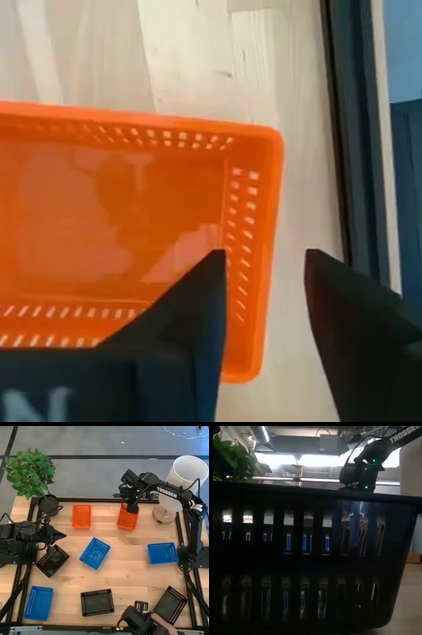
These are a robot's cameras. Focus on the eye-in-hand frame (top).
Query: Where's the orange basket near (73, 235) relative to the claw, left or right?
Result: Left.
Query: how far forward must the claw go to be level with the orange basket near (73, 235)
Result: It's 9.0 centimetres.
